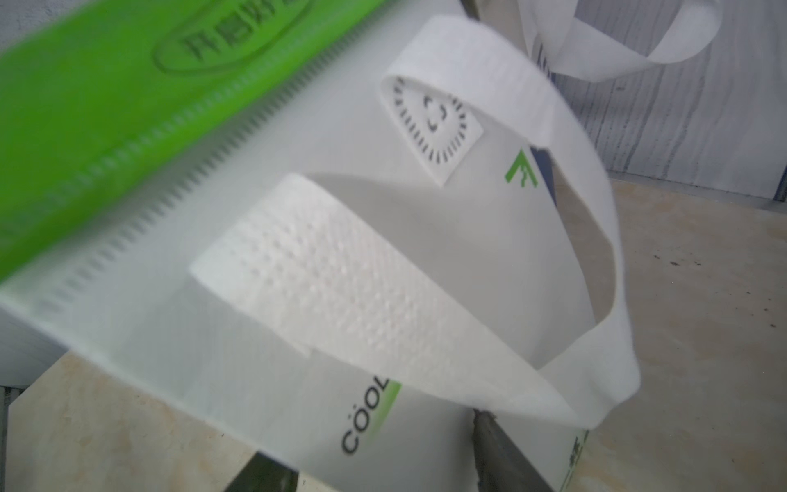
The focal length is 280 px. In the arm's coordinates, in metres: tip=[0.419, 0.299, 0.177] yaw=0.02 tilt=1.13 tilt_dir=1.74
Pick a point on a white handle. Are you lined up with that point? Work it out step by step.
White handle: at (586, 55)
Spot straight below the gripper: (451, 457)
Error right in the picture: about 0.114 m
Error up in the picture: about 0.156 m
Picture right, in the arm's axes = (cos(yaw), sin(yaw)) = (cos(0.02), sin(0.02)) = (1.000, 0.020)
Picture up, in the arm's axes = (-sin(yaw), cos(yaw)) = (-0.020, 1.000)
Move = error right * picture right + error up * picture up = 0.114 * (1.000, 0.020) + 0.156 * (-0.020, 1.000) = (0.111, 0.158) m
New position = tip + move = (0.419, 0.299) + (0.111, 0.158) = (0.530, 0.457) m
Distance to move = sqrt(0.111^2 + 0.158^2) = 0.193 m
Lined up (within 0.02 m)? 0.193 >= 0.02, so no
